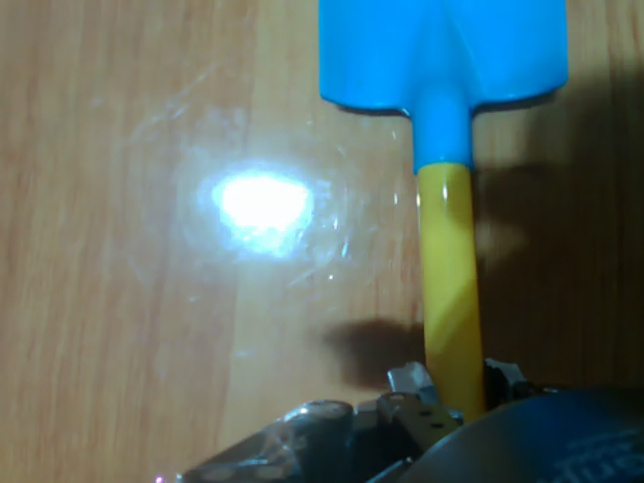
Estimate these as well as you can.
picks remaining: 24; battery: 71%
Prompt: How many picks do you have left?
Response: I have 24 picks remaining.

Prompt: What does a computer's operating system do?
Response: It manages the computer's hardware and lets other programs run on it.

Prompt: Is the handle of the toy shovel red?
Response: No, it's yellow.

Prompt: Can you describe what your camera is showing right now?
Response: My gripper is at the bottom of the view, around the handle of a toy shovel. Beneath it is a wood-grain surface with some scuff marks. A bright light is reflecting off the surface to the left of the shovel.

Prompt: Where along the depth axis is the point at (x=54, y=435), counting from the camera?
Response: 29.2 centimetres.

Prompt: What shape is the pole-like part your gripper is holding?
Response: A long, straight cylinder.

